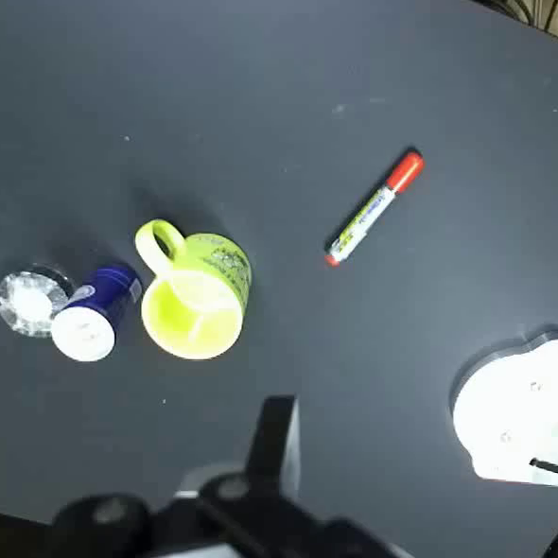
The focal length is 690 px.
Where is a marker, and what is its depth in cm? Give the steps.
Pixel: (370, 213)
Edges: (329, 263), (419, 155)
Size in the image = sqrt((419 - 329)^2 + (263 - 155)^2) = 141 px
Real size ≈ 13.2 cm
Depth = focal length * real size / size in the image = 690 * 13.2 / 141 = 64.6 cm
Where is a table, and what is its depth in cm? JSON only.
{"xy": [552, 205], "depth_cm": 67.1}
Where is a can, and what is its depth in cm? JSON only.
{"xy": [102, 304], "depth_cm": 60.5}
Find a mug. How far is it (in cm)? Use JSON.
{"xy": [198, 289], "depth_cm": 65.4}
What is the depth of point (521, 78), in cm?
61.5
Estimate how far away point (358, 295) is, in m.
0.709
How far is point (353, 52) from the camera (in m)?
0.599
